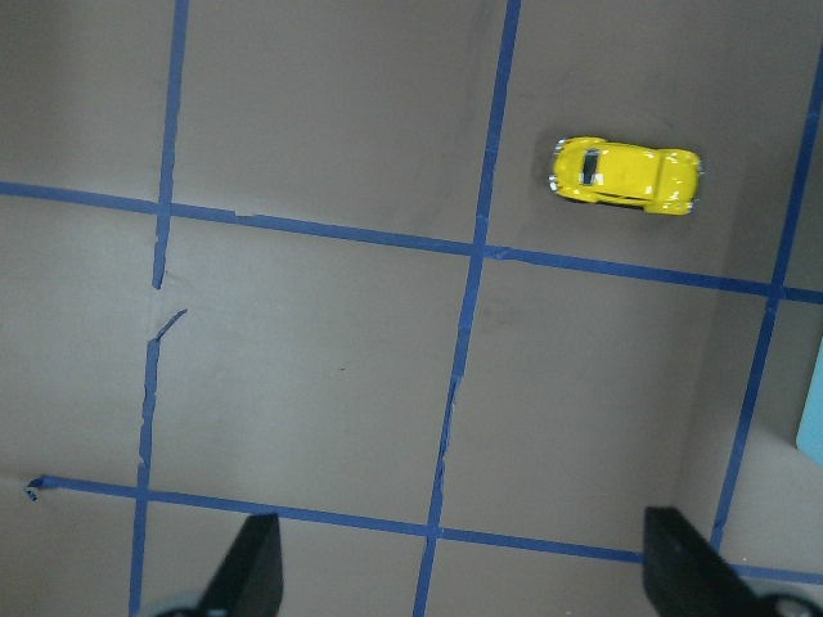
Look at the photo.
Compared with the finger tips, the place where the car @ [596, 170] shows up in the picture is higher.
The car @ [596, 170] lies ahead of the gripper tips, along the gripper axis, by 29.7 cm.
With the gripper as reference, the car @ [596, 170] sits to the right.
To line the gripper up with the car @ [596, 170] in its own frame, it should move 12.3 cm right and 13.5 cm up.
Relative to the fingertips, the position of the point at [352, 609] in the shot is lower.
